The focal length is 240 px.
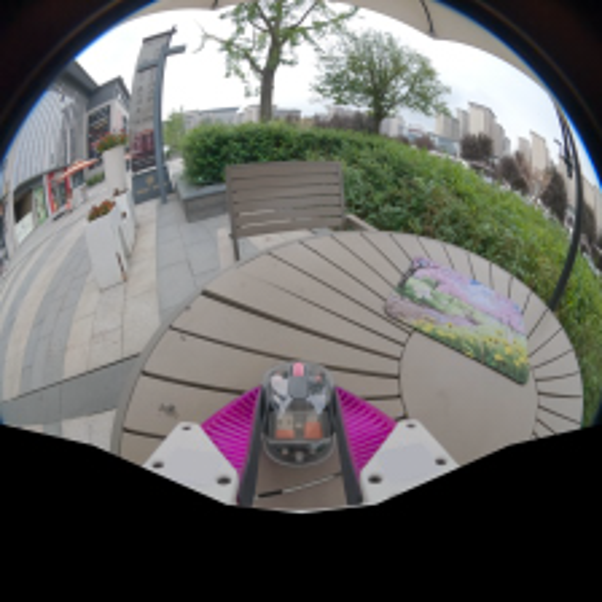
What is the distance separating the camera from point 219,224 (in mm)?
2612

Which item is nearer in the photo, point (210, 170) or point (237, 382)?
point (237, 382)

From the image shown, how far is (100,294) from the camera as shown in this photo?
60.63 inches

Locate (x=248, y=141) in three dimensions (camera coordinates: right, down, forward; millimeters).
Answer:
(-719, -2166, 2605)

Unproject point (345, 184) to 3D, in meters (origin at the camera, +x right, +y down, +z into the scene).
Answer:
(0.447, -1.182, 2.164)

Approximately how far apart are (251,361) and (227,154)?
3238 mm

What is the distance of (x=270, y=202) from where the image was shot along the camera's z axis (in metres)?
0.87

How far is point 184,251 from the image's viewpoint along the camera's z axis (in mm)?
2099

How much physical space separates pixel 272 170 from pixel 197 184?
2.58 m

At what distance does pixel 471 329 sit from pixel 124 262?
2.43 meters

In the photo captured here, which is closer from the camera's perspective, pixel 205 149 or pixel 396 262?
pixel 396 262

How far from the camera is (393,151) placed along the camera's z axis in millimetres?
2500

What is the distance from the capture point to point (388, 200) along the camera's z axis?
2.13 metres

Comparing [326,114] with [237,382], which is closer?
[237,382]

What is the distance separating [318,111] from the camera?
4075 mm

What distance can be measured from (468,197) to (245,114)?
4.36 m

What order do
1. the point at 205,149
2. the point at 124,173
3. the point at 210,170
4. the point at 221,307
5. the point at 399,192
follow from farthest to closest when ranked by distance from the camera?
the point at 124,173, the point at 210,170, the point at 205,149, the point at 399,192, the point at 221,307

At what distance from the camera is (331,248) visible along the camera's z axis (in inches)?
17.51

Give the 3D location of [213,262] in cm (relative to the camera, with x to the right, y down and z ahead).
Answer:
(-76.6, -33.3, 194.1)

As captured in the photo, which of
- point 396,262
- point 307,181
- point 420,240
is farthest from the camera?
point 307,181

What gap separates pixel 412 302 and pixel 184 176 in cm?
381.5

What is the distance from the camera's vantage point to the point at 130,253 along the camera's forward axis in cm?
203.5

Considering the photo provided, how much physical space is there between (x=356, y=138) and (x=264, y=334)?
12.641ft
